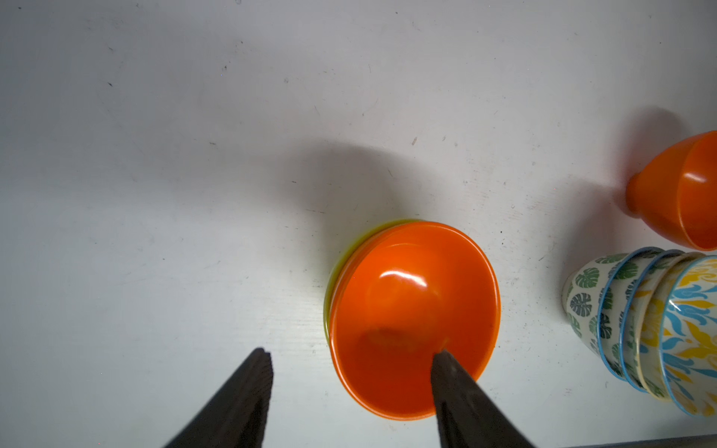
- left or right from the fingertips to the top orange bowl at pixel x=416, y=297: right
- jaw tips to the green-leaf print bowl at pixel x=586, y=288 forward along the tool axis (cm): 12
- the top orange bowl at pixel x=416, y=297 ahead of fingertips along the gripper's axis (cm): 9
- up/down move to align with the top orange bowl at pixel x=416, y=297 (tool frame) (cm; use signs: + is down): +5
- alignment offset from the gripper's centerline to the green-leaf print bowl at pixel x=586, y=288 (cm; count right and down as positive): +22, +7
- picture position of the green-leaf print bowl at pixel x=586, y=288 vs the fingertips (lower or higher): higher
